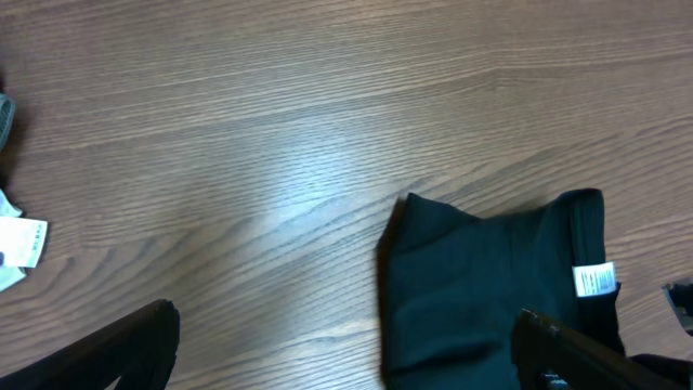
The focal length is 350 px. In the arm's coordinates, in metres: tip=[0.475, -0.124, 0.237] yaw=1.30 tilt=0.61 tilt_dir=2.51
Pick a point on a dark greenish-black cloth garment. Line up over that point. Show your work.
Dark greenish-black cloth garment: pixel (474, 269)
Where the gripper would land: (284, 258)
Gap right in the image ≈ 0.194 m
Gap up in the image ≈ -0.011 m
Image right, in the arm's axes = (cos(yaw), sin(yaw)) = (cos(1.30), sin(1.30)) = (0.267, 0.964)
Image up, in the arm's axes = (-sin(yaw), cos(yaw)) = (-0.964, 0.267)
Move = gap right * image right + gap up * image up = 0.194 * (0.267, 0.964) + (-0.011) * (-0.964, 0.267) = (0.062, 0.184) m
Target = tip + move = (0.475, -0.124) + (0.062, 0.184) = (0.537, 0.060) m
Length of the move = sqrt(0.062^2 + 0.184^2) = 0.194 m
Lined up already (within 0.02 m)? 0.194 >= 0.02, so no
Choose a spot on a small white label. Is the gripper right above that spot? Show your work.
Small white label: pixel (596, 276)
Where the gripper would land: (284, 258)
Gap right in the image ≈ 0.342 m
Gap up in the image ≈ -0.019 m
Image right, in the arm's axes = (cos(yaw), sin(yaw)) = (cos(1.30), sin(1.30)) = (0.267, 0.964)
Image up, in the arm's axes = (-sin(yaw), cos(yaw)) = (-0.964, 0.267)
Move = gap right * image right + gap up * image up = 0.342 * (0.267, 0.964) + (-0.019) * (-0.964, 0.267) = (0.110, 0.325) m
Target = tip + move = (0.475, -0.124) + (0.110, 0.325) = (0.585, 0.201) m
Length of the move = sqrt(0.110^2 + 0.325^2) = 0.343 m
Lined up (within 0.02 m)? 0.343 >= 0.02, so no
